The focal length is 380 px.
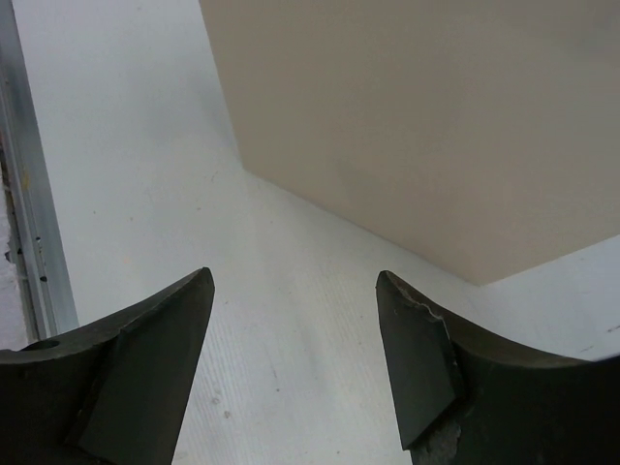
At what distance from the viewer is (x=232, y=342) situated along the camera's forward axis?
34.1cm

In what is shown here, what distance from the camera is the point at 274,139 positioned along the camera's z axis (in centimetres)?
28.4

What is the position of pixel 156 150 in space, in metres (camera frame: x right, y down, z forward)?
(-0.157, -0.089, 0.385)

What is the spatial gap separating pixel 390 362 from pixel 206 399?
25.4 cm

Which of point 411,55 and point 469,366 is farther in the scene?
point 411,55

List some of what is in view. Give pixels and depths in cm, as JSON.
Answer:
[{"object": "metal rail", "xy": [34, 194], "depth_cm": 37.5}]

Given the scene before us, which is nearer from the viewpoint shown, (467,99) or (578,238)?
(467,99)

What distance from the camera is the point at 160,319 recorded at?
0.099 m

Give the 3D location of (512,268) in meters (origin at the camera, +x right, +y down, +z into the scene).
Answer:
(0.154, 0.023, 0.286)

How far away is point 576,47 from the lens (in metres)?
0.114

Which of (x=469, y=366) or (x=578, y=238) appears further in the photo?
(x=578, y=238)

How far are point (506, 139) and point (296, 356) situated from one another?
25.0 cm

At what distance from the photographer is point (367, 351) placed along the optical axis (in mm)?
342

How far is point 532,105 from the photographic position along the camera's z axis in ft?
0.463

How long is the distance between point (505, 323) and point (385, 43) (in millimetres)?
295

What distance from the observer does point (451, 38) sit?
0.431ft

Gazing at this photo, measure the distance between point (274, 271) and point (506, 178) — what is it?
0.222 m

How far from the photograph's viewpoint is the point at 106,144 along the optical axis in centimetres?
38.6
